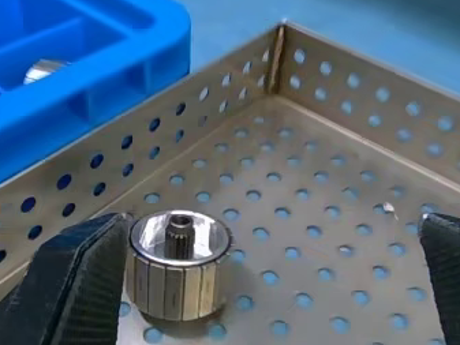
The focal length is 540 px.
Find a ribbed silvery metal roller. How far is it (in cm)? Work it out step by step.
Pixel: (182, 248)
Edge pixels: (170, 320), (184, 212)
Size in the image = √((184 - 170)² + (320 - 212)²) = 109 px
True size ≈ 3.4 cm
Depth = focal length · true size / size in the image = 540 · 3.4 / 109 = 16.8 cm
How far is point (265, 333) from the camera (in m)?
0.175
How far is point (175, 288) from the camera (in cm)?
16.3
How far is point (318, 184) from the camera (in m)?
0.225
